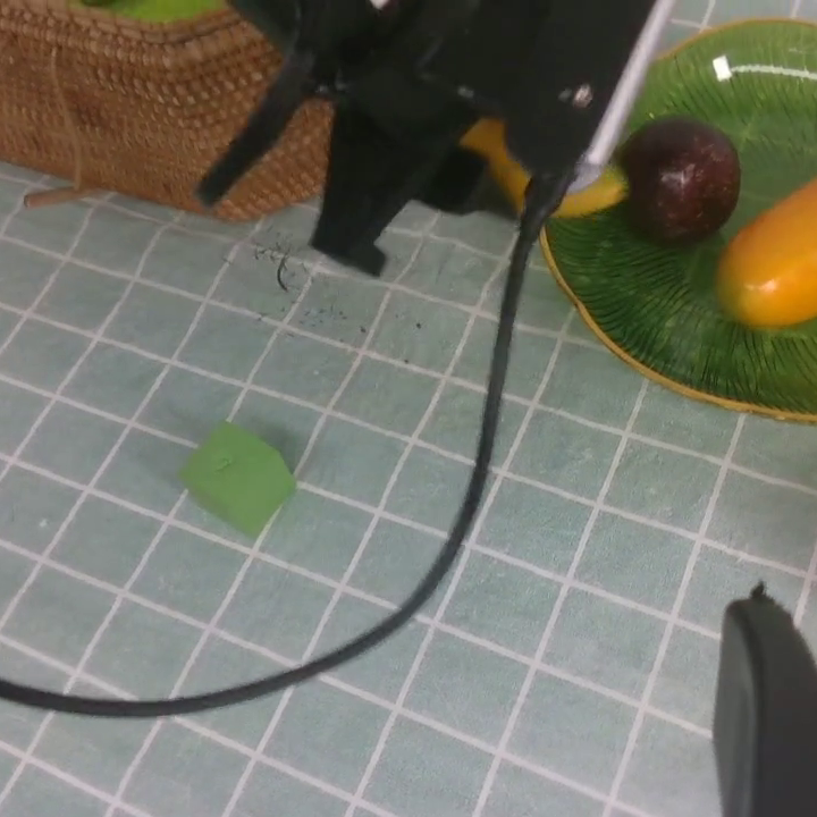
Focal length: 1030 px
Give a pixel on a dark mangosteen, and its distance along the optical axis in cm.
[680, 179], 49.7 cm
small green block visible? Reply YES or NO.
YES
